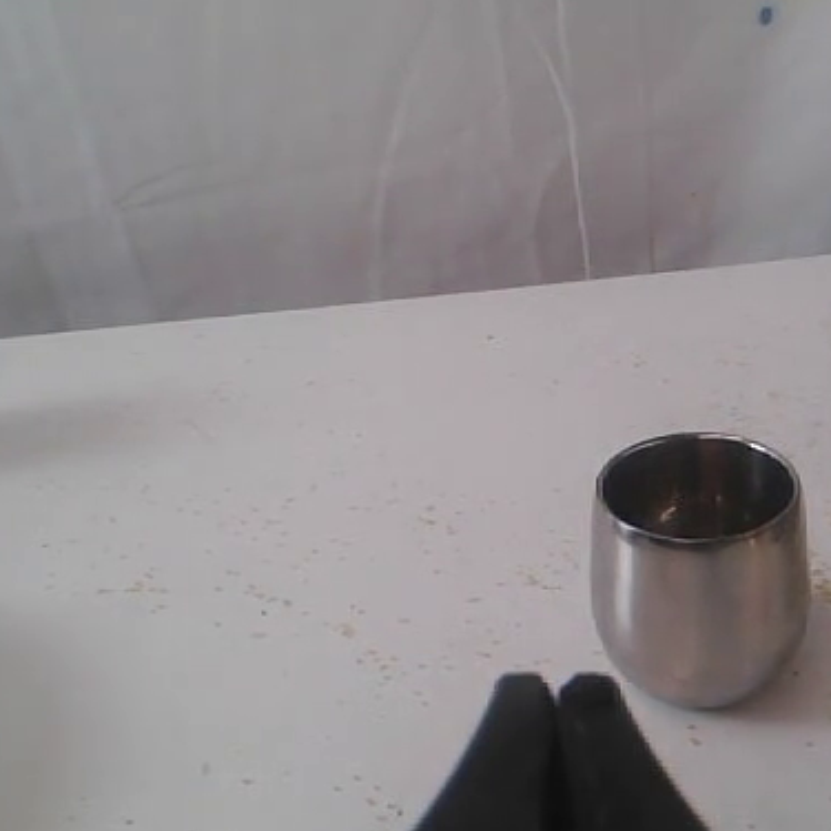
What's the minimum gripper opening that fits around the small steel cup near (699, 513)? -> 7.0 cm
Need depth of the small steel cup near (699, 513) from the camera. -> 39.1 cm
